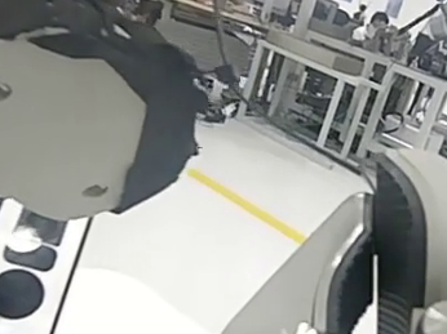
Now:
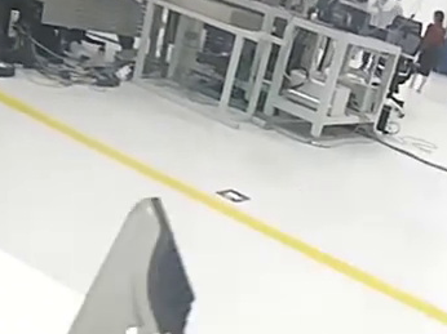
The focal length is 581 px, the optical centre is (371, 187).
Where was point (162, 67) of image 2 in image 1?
[263, 106]
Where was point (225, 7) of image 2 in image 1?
[328, 52]
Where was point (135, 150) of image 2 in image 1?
[235, 186]
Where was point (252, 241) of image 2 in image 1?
hidden
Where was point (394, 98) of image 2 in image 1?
out of view
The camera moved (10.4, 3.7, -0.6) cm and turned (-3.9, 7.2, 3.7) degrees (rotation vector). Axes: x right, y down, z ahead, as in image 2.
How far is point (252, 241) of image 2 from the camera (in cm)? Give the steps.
Match in image 1: hidden, so can't triangulate
Estimated depth ≈ 235.3 cm
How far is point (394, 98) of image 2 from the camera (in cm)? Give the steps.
Match in image 1: out of view, so can't triangulate
Estimated depth ≈ 501.2 cm
